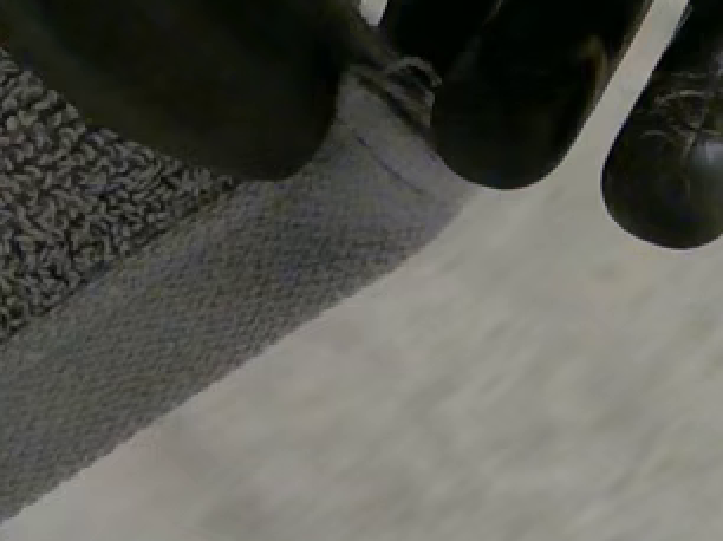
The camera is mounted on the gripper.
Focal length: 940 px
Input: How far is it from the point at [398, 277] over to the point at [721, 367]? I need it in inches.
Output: 8.1 inches
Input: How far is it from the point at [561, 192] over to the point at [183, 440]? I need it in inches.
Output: 11.4 inches
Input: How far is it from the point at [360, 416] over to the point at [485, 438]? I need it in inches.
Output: 3.1 inches
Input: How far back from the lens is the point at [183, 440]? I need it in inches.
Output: 24.2 inches
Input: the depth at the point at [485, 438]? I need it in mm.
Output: 584 millimetres
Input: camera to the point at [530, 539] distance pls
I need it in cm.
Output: 58.1 centimetres
